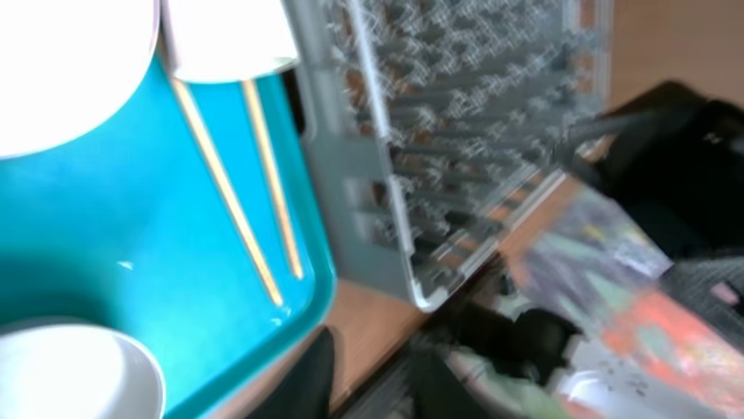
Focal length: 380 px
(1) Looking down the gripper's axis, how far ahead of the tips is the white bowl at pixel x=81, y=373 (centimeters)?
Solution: 9.5 cm.
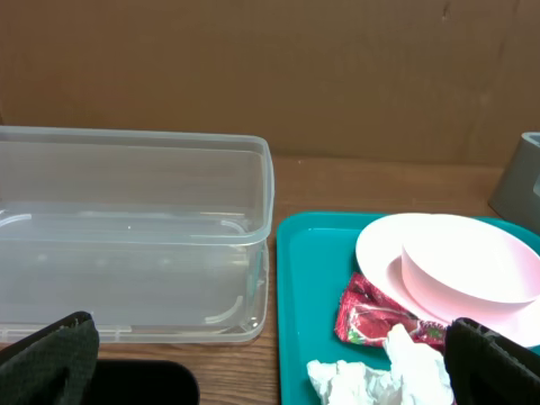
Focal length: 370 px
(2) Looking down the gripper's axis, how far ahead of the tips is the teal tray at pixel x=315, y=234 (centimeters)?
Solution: 28.8 cm.
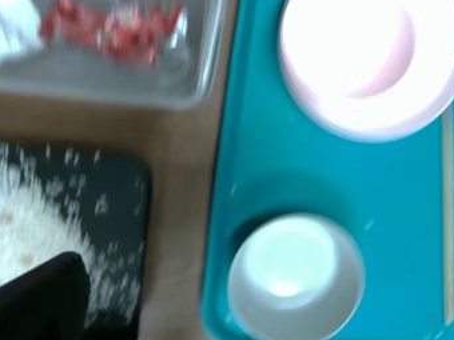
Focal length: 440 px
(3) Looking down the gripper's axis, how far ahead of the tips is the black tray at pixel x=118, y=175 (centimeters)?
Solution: 27.1 cm.
